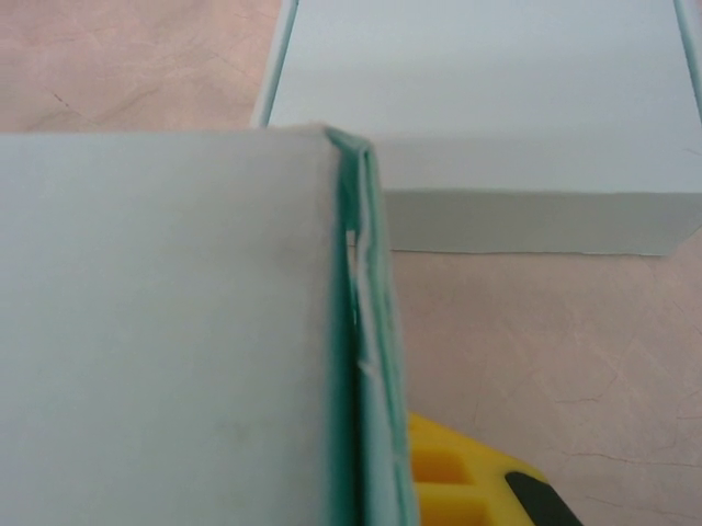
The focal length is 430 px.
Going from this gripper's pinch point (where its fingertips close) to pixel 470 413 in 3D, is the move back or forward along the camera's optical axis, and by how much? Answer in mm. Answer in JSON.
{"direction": "forward", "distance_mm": 52}

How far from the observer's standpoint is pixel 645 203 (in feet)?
0.412

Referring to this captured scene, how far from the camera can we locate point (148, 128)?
233 millimetres

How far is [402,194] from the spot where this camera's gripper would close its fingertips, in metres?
0.076

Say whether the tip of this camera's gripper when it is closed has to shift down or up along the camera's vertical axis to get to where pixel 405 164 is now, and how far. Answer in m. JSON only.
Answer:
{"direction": "up", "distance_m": 0.068}

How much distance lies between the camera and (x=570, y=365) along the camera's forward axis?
14.5cm

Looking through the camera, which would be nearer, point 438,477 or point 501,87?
point 438,477

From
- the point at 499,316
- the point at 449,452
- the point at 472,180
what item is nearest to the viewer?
the point at 449,452

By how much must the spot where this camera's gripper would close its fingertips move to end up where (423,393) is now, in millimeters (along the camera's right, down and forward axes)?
(26, 10, 58)

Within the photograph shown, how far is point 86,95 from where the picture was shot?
0.255 m

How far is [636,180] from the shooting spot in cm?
12.3

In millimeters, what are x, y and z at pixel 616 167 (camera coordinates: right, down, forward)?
(80, -29, 126)

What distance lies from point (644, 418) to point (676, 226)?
61 millimetres

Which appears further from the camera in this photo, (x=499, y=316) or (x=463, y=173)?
(x=499, y=316)

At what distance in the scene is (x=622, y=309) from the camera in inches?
5.84

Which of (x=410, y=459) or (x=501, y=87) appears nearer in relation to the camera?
(x=410, y=459)

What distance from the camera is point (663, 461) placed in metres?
0.129

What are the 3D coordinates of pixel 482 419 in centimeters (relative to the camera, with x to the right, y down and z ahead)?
(4.6, 5.2, 14.4)

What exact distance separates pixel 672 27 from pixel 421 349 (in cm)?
13.6

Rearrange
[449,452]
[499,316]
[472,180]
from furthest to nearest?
[499,316]
[472,180]
[449,452]

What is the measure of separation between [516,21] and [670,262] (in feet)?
0.338

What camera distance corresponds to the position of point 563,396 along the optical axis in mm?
141

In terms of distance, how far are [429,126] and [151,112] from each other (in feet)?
0.552

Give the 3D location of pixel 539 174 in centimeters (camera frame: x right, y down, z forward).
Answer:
(5.9, -2.7, 13.0)

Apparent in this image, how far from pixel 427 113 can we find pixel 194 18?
0.197 metres

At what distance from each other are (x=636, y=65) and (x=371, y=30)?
0.308 feet

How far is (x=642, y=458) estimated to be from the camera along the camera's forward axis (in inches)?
5.13
